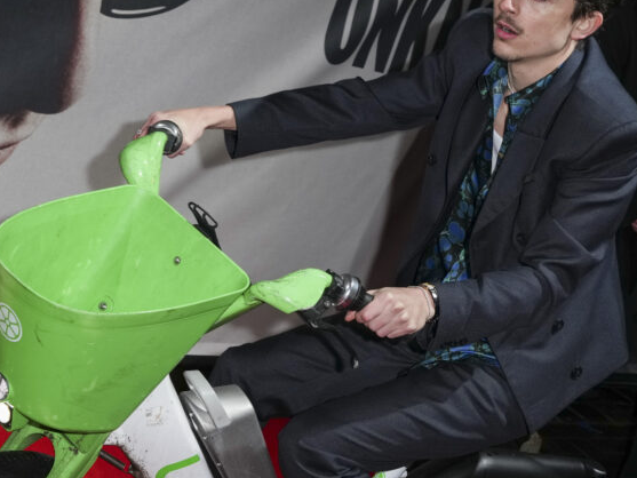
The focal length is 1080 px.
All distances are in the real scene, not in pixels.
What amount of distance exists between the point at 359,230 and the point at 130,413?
286cm

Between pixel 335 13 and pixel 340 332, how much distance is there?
79.9 inches

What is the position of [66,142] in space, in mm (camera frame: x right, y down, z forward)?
(-946, -363, 4058)

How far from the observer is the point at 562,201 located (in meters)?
2.58

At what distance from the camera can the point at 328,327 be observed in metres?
2.51

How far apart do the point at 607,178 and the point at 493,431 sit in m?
0.70

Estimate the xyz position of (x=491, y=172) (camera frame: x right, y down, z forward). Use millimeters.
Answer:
(447, -173, 2825)

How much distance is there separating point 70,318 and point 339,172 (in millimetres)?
3032

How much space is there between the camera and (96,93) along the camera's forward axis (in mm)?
4063

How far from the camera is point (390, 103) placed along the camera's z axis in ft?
9.70

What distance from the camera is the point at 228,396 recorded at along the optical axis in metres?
2.64

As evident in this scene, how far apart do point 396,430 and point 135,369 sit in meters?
0.83

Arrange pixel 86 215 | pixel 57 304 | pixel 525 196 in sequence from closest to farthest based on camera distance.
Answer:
pixel 57 304 → pixel 86 215 → pixel 525 196

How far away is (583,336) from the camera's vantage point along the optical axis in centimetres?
281

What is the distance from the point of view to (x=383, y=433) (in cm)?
264

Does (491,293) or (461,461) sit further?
(461,461)

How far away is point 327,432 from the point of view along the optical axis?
8.54ft

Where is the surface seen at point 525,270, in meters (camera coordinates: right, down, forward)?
(0.48, 0.07, 2.51)

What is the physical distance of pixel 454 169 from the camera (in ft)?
9.40

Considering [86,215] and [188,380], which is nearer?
[86,215]

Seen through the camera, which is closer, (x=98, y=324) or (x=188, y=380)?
(x=98, y=324)

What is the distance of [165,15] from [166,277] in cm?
207

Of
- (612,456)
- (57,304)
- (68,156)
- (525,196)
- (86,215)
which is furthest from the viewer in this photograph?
(612,456)
